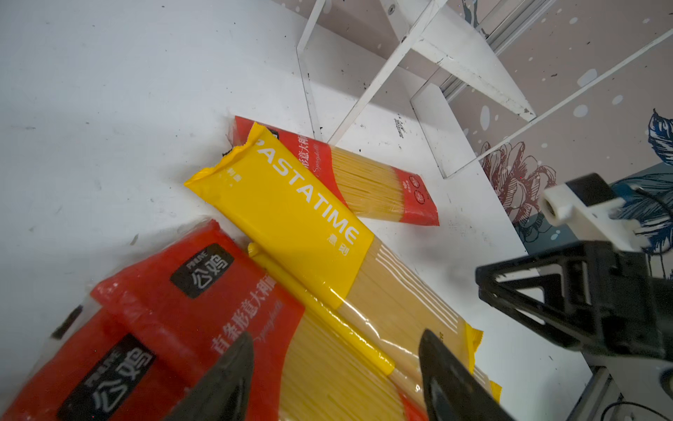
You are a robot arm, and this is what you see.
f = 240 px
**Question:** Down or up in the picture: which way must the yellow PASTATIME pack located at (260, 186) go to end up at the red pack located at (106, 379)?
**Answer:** Down

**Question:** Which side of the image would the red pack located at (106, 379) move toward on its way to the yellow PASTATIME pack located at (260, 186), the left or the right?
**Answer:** Right

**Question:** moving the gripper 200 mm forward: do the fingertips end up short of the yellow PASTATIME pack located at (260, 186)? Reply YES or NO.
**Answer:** NO

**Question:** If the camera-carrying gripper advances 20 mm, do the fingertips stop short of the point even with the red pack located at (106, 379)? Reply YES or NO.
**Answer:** NO

